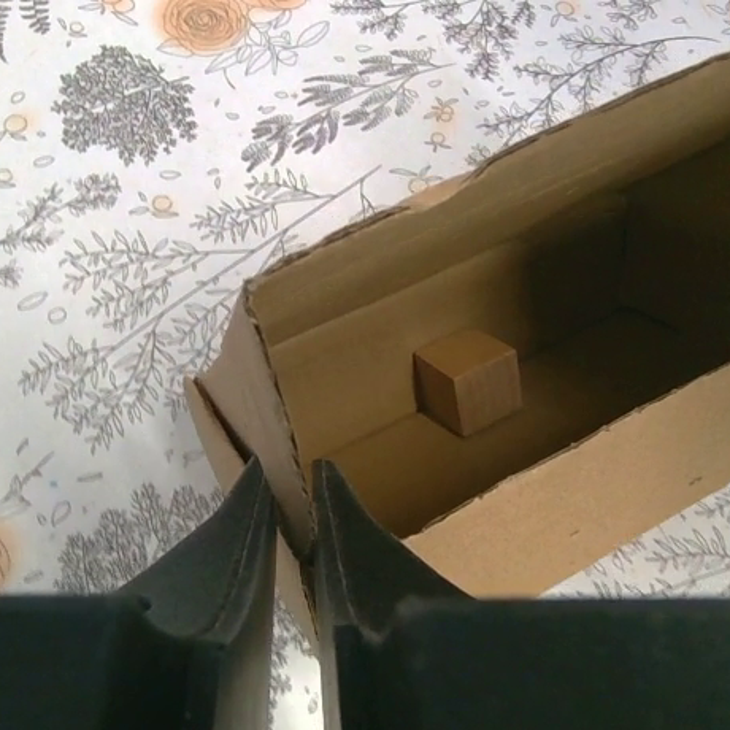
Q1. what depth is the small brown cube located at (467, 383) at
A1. It's roughly 22.7 cm from the lens.

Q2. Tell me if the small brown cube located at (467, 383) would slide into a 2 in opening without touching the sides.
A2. Yes

